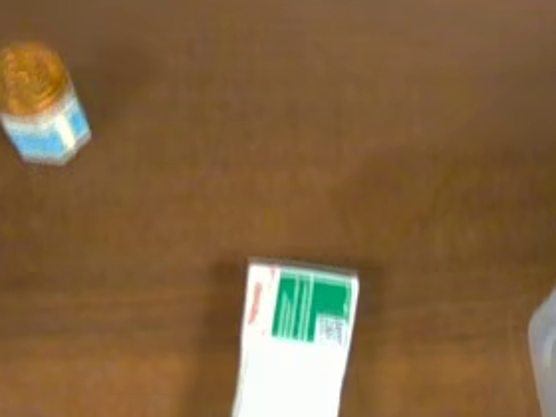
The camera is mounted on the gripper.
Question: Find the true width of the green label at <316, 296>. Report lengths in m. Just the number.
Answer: 0.032

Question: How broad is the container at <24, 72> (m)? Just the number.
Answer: 0.039

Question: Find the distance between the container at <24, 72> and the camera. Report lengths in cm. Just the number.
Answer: 31.5

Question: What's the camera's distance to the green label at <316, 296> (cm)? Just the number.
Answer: 29.2

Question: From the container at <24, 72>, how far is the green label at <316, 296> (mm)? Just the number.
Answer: 181

